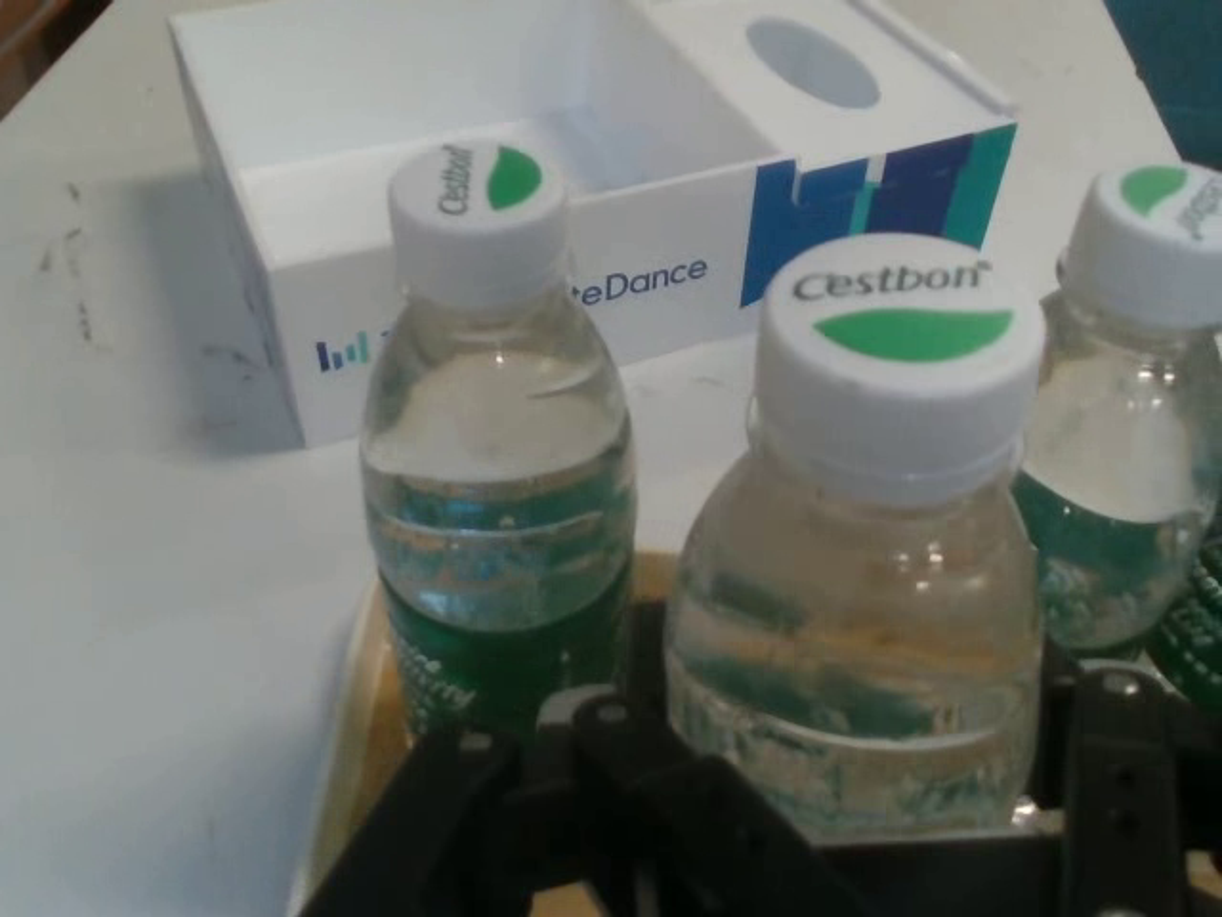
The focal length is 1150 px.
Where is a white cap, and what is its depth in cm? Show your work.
Position in the image: (478, 209)
Endpoints: (392, 226), (566, 226)
Size in the image = 566 - 392 = 174 px
Actual size ≈ 3.0 cm
Depth = focal length * actual size / size in the image = 1150 * 3.0 / 174 = 19.8 cm
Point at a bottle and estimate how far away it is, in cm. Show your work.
Position in the image: (499, 482)
Endpoints: (362, 445), (629, 431)
Size in the image = sqrt((629 - 362)^2 + (445 - 431)^2) = 267 px
Actual size ≈ 5.4 cm
Depth = focal length * actual size / size in the image = 1150 * 5.4 / 267 = 23.3 cm
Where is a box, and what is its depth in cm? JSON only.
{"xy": [728, 134], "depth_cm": 46.9}
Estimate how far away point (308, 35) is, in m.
0.519
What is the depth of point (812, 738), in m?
0.153
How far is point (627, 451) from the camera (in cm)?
24.5
